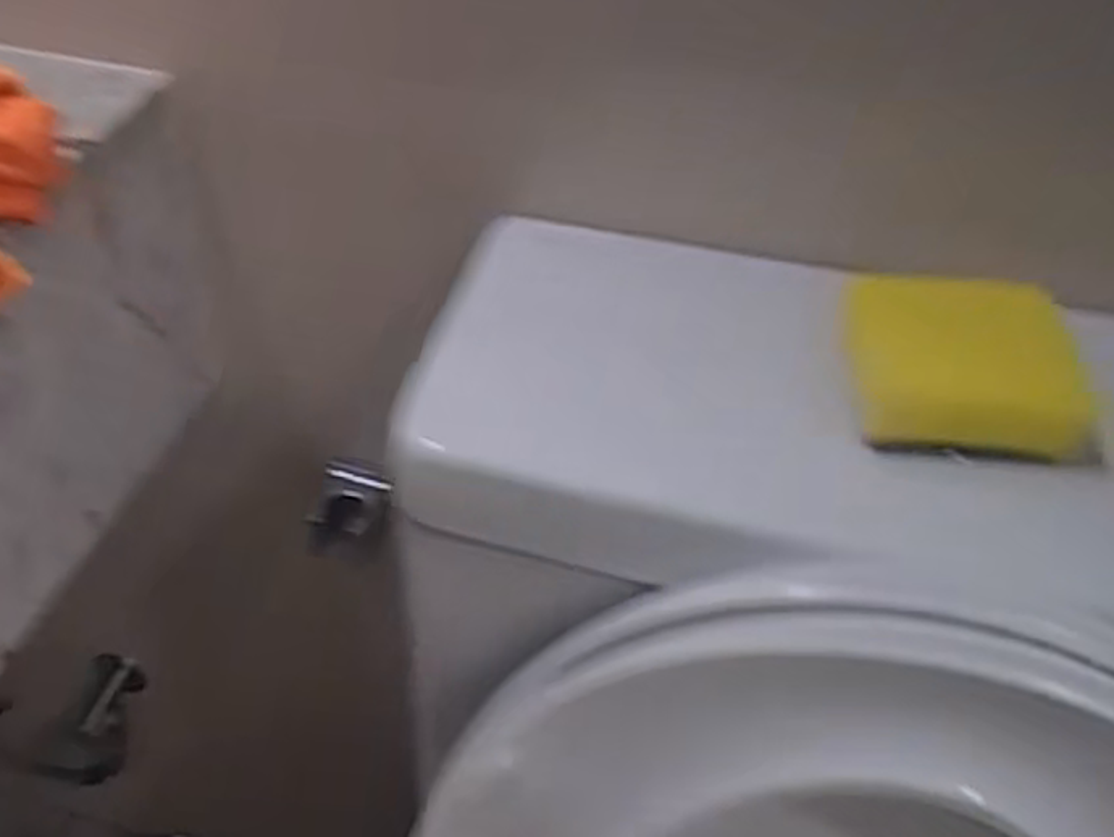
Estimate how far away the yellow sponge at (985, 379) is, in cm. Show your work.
Endpoints: (849, 371), (1088, 371)
Real size ≈ 9.1 cm
Size in the image = 1088 - 849 = 239 px
Focal length ≈ 1130 px
Depth = focal length × real size / size in the image = 1130 × 9.1 / 239 = 43.0 cm
